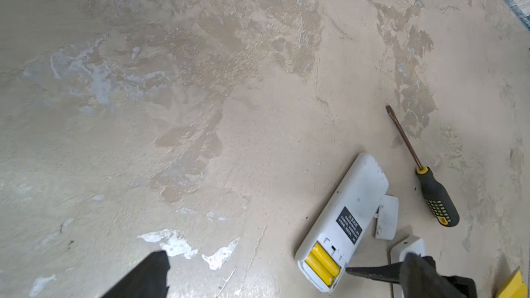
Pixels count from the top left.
Q1. Should the robot shift its gripper right or left to make more space between the gripper and the loose white battery cover @ (387, 220)?
A1. Left.

Q2. Looking at this shot, are the fingertips on the right side of the screwdriver @ (431, 186)?
A2. No.

Q3. Would the fingertips undershoot the loose white battery cover @ (387, 220) if the gripper advanced 0.2 m?
A3. No.

